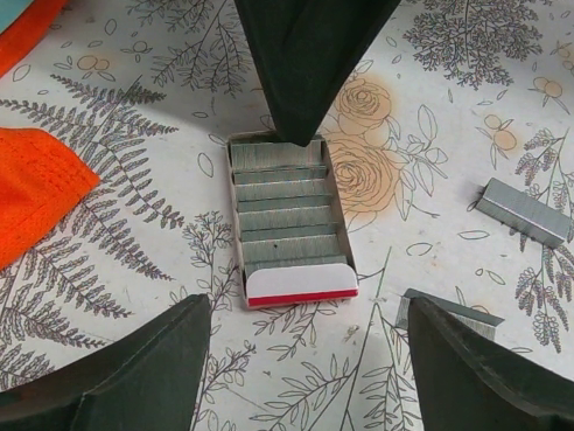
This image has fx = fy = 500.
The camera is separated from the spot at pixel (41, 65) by 22.6 cm.
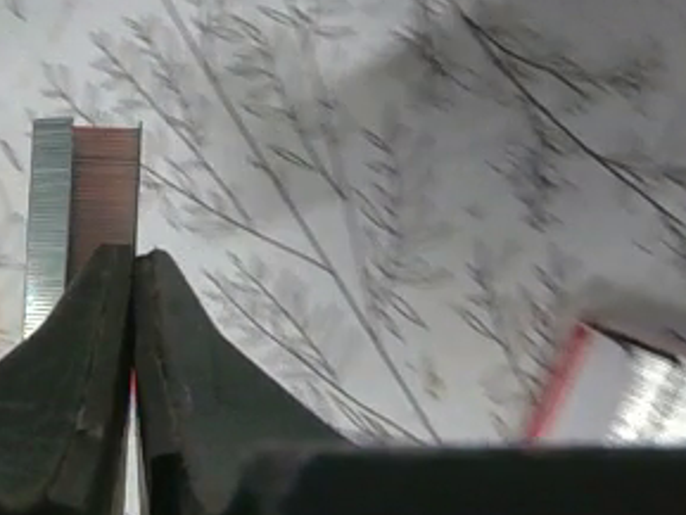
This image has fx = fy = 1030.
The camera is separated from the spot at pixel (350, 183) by 18.8 cm.
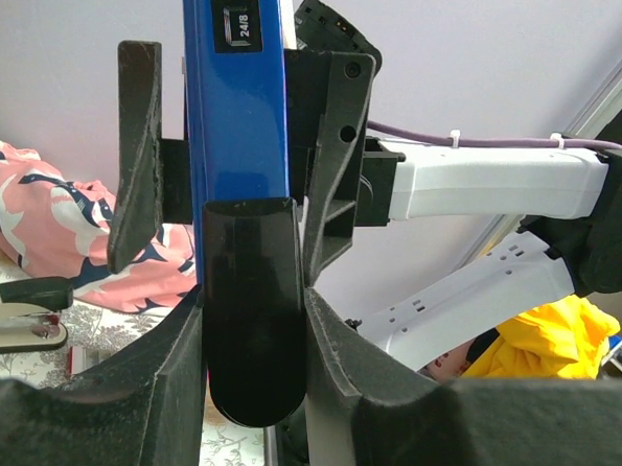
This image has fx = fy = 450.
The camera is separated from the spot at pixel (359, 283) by 81.2 cm.
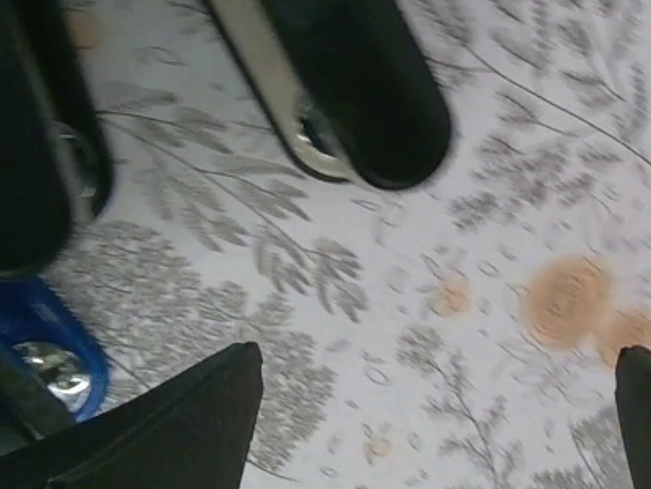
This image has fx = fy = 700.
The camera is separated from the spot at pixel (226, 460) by 13.1 cm.
